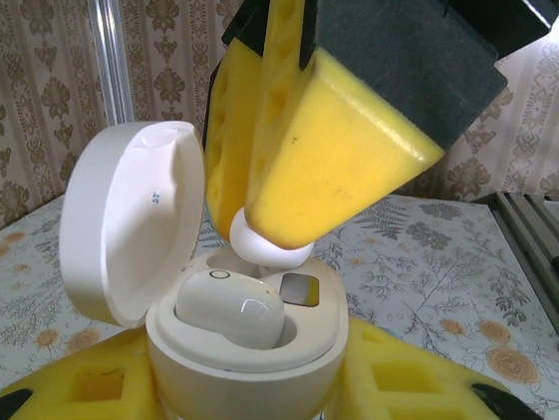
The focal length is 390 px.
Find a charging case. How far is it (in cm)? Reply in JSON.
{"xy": [135, 196], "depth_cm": 8.2}
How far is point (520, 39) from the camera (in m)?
0.098
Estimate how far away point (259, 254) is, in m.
0.091
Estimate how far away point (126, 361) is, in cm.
6.9
